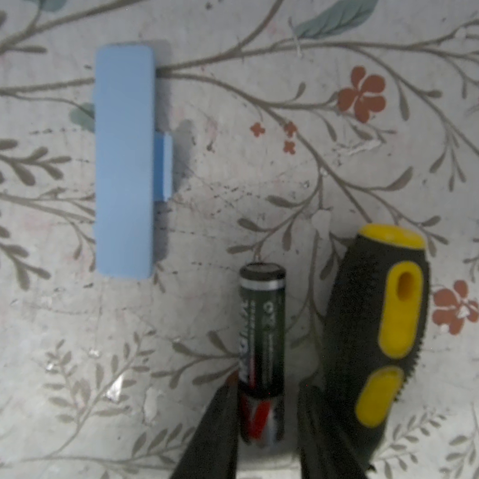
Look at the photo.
How distant is the blue battery cover located at (125, 159) from the gripper fingertips? (Unit: m) Answer in a sentence. -> Distance from the claw tips to the blue battery cover located at (125, 159) is estimated at 0.080 meters.
Do we move right or left to line up with the black-and-yellow screwdriver located at (381, 338)? Answer in a sentence. -> To line up with the black-and-yellow screwdriver located at (381, 338), the gripper must shift right.
